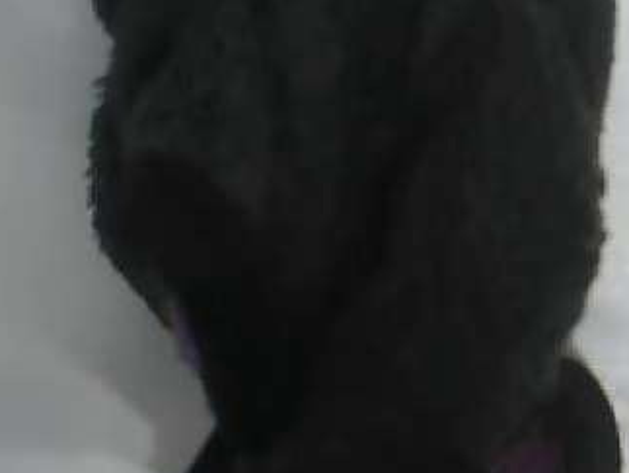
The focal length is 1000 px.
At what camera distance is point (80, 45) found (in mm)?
125

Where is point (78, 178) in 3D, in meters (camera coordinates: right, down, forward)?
(-0.031, -0.008, 0.129)

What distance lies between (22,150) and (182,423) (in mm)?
43

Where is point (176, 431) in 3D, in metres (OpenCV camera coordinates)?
(-0.019, 0.027, 0.138)

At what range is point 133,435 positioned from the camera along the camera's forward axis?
13.9cm

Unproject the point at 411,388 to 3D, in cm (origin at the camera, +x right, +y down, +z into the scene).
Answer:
(0.8, 1.3, 8.4)

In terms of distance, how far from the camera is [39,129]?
12.8 cm

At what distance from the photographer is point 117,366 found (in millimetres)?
136

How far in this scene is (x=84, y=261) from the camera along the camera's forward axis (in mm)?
133

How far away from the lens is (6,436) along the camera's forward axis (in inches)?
5.55

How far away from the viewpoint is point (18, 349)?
137mm

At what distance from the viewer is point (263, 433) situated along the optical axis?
9.1cm

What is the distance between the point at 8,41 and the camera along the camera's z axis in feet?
0.41
